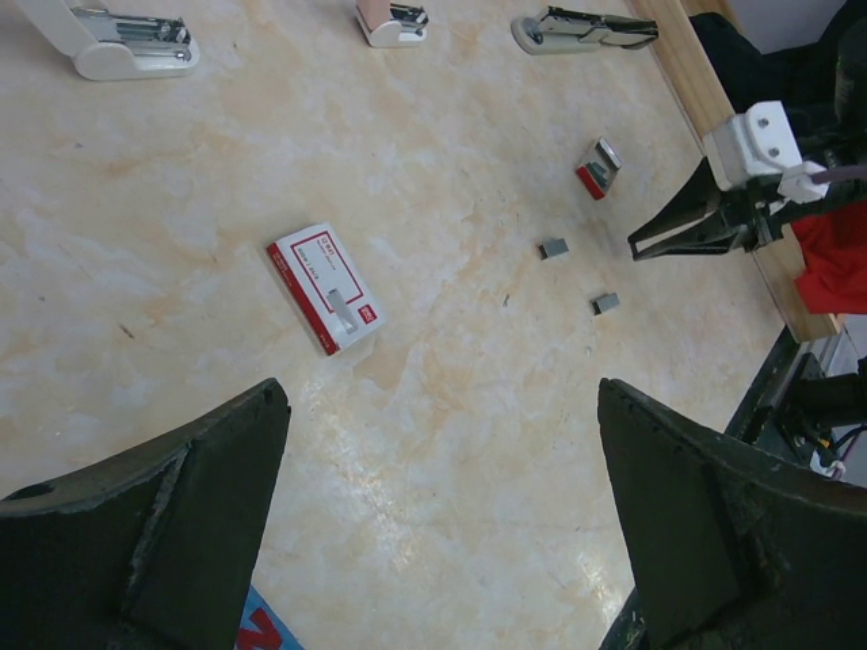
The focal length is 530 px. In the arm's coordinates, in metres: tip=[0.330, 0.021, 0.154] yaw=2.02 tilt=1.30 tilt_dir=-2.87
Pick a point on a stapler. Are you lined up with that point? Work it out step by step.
Stapler: pixel (110, 48)
Spot straight below the gripper: (285, 454)
Gap right in the picture ≈ -0.115 m
Gap up in the picture ≈ 0.174 m
Picture right, in the arm's axes = (cos(yaw), sin(yaw)) = (cos(2.02), sin(2.02)) = (-0.434, 0.901)
Picture up, in the arm's axes = (-sin(yaw), cos(yaw)) = (-0.901, -0.434)
Move = gap right · picture right + gap up · picture up = -0.115 · (-0.434, 0.901) + 0.174 · (-0.901, -0.434) = (-0.107, -0.179) m
New position = tip + move = (0.330, 0.021) + (-0.107, -0.179) = (0.223, -0.158) m
Distance to move = √((-0.107)² + (-0.179)²) = 0.209 m
Lined up (within 0.02 m)? 0.209 ≥ 0.02, so no
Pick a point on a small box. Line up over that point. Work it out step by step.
Small box: pixel (314, 264)
Spot straight below the gripper: (285, 454)
Gap right in the picture ≈ 0.000 m
Gap up in the picture ≈ 0.102 m
Picture right, in the arm's axes = (cos(yaw), sin(yaw)) = (cos(2.02), sin(2.02)) = (-0.434, 0.901)
Picture up, in the arm's axes = (-sin(yaw), cos(yaw)) = (-0.901, -0.434)
Move = gap right · picture right + gap up · picture up = 0.000 · (-0.434, 0.901) + 0.102 · (-0.901, -0.434) = (-0.092, -0.044) m
New position = tip + move = (0.330, 0.021) + (-0.092, -0.044) = (0.238, -0.023) m
Distance to move = √((-0.092)² + (-0.044)²) = 0.102 m
Lined up to begin with (within 0.02 m)? 0.102 ≥ 0.02, so no
